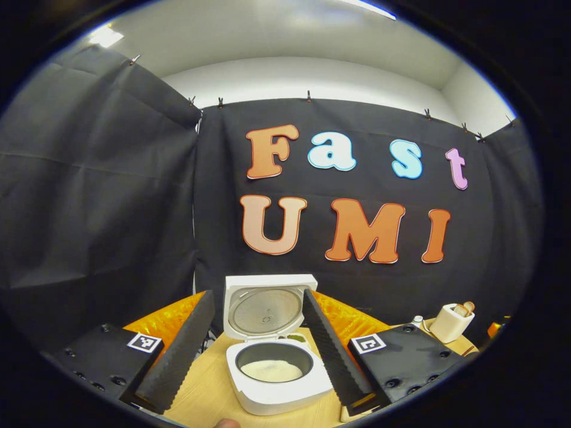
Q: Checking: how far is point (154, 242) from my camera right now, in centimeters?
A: approximately 65.2 centimeters
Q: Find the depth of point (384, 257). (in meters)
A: approximately 0.773 meters
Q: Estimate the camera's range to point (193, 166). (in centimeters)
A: approximately 94.7 centimeters
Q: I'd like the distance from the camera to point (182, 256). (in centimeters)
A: approximately 82.5 centimeters
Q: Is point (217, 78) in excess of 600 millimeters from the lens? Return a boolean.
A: true
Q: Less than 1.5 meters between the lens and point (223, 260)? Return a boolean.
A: true
